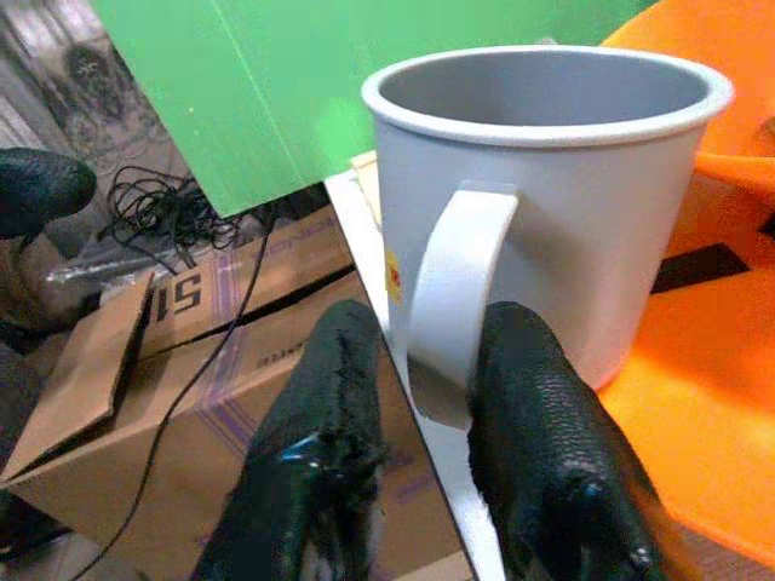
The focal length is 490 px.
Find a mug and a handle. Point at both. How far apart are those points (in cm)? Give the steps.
Mug: at (537, 162), depth ≈ 9.7 cm
Handle: at (458, 263), depth ≈ 8.2 cm
Offset across the image ≈ 2.7 cm
Depth offset = 9.7 − 8.2 = 1.5 cm
Total distance = √(offset across the image² + depth offset²) = √(2.7² + 1.5²) = 3.1 cm
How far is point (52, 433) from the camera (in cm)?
59.4
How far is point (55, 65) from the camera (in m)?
1.024
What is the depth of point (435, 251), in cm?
8.5
